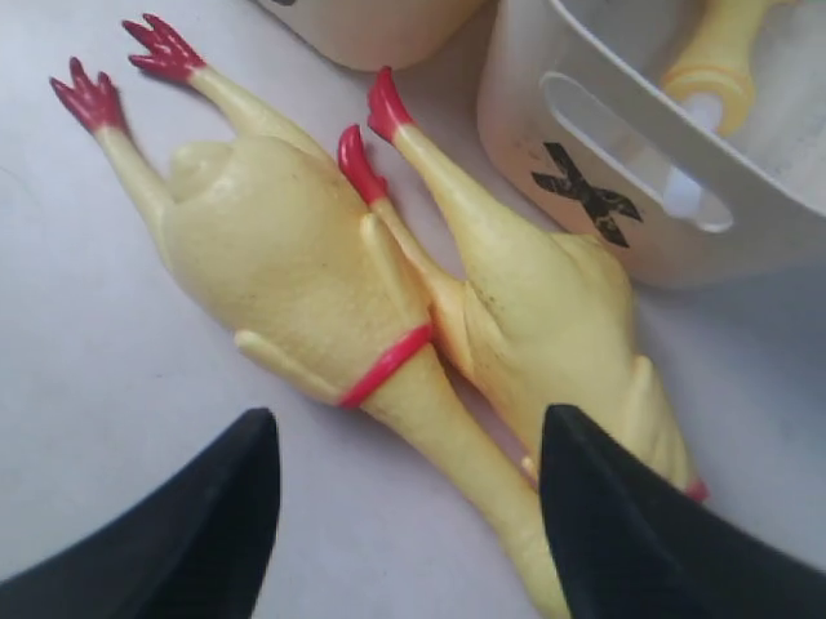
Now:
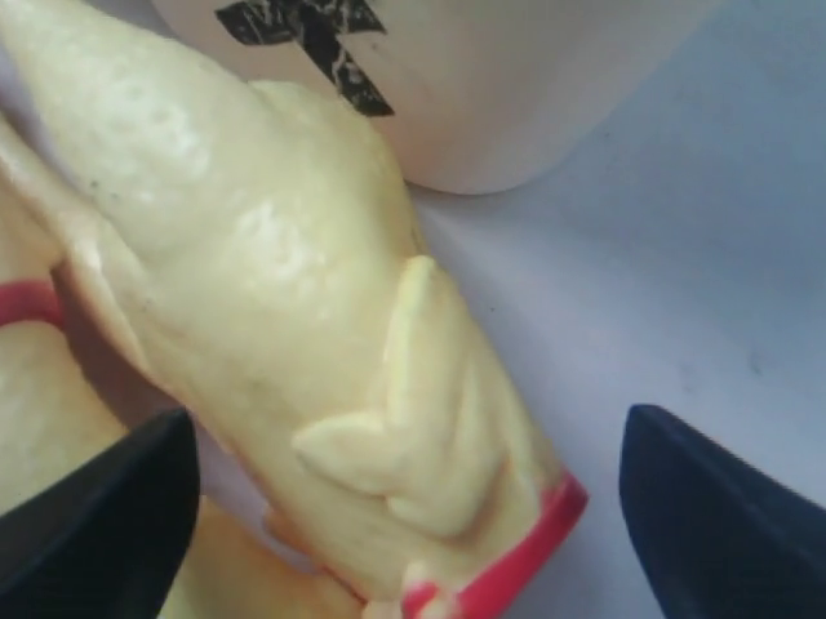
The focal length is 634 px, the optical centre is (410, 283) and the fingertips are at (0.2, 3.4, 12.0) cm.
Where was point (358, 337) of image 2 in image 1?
[612, 399]
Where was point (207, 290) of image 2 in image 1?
[538, 360]
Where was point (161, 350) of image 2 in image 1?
[495, 373]
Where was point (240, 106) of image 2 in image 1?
[567, 271]
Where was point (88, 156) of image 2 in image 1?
[490, 285]
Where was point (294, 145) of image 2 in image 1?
[590, 294]
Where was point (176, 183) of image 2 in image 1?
[533, 309]
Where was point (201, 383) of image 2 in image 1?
[519, 397]
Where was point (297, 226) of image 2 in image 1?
[590, 341]
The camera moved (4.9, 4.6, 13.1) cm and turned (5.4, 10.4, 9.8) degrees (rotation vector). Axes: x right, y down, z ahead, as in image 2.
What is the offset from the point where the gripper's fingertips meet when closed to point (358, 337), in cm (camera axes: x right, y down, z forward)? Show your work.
In image 1: (612, 399)
Lens distortion: small
Without the rotation = (612, 399) rotated by (-5.4, -10.4, -9.8) degrees = (515, 430)
Disparity in x = 515 - 358 = 157 px
Pixels from centre = 515 - 410 = 105 px
Depth = (focal length * move right - pixels from centre * move ahead) / disparity = (634 * 4.9 - 105 * 13.1) / 157 = (3106.6 - 1375.5) / 157 = 1731.1 / 157 = 11.0 cm
Right of the camera = (x - centre x) * depth / focal length = (358 - 410) * 11.0 / 634 = -0.9 cm
Down from the camera = (y - centre y) * depth / focal length = (337 - 283) * 11.0 / 634 = 0.9 cm
Offset = (right, down, depth) - fingertips = (-0.9, 0.9, 11.0) - (0.2, 3.4, 12.0) = (-1.1, -2.5, -1.0) cm
Between the fingers? no
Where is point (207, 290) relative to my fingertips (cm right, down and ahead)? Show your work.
In image 1: (538, 360)
Lens distortion: small
Without the rotation = (538, 360) rotated by (-5.4, -10.4, -9.8) degrees = (439, 406)
Disparity in x = 439 - 207 = 232 px
Pixels from centre = 439 - 410 = 29 px
Depth = (focal length * move right - pixels from centre * move ahead) / disparity = (634 * 4.9 - 29 * 13.1) / 232 = (3106.6 - 379.9) / 232 = 2726.7 / 232 = 11.8 cm
Right of the camera = (x - centre x) * depth / focal length = (207 - 410) * 11.8 / 634 = -3.8 cm
Down from the camera = (y - centre y) * depth / focal length = (290 - 283) * 11.8 / 634 = 0.1 cm
Offset = (right, down, depth) - fingertips = (-3.8, 0.1, 11.8) - (0.2, 3.4, 12.0) = (-4.0, -3.3, -0.2) cm
Between the fingers? no
